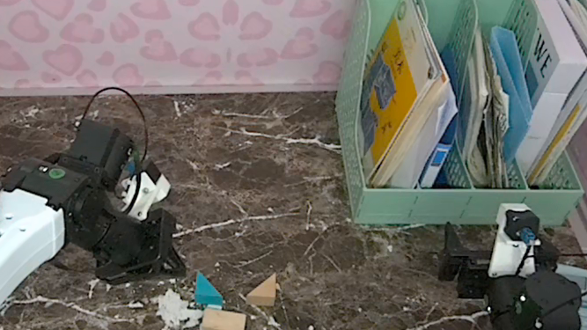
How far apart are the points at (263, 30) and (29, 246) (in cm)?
72.7
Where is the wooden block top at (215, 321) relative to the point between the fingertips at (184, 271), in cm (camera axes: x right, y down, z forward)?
4.2, 9.3, 11.3
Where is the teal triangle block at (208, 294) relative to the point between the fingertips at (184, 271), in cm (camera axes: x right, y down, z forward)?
3.2, 5.7, 12.8
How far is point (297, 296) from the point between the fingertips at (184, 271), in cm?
23.1
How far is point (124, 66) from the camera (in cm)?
123.5
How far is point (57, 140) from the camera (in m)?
1.17
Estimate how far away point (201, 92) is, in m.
1.24
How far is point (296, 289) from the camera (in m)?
0.98
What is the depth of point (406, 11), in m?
1.00
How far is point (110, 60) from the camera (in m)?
1.23
